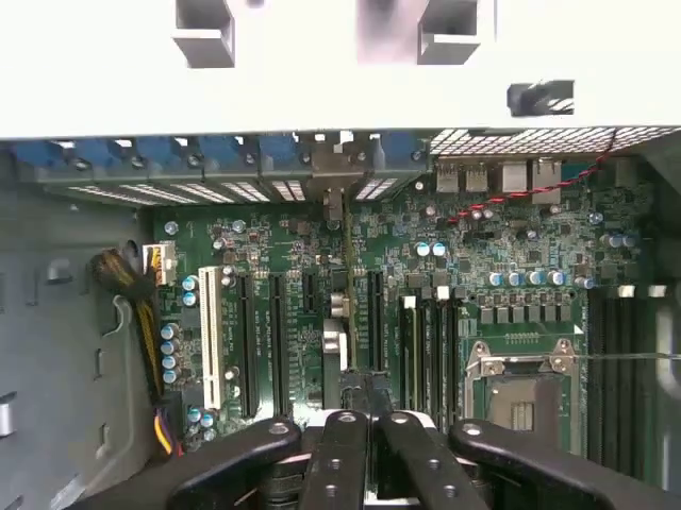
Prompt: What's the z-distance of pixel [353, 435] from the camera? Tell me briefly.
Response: The depth is 99 millimetres.

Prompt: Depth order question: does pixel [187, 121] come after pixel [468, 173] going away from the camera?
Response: No

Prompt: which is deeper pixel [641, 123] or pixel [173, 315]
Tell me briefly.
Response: Pixel [173, 315], it's more distant.

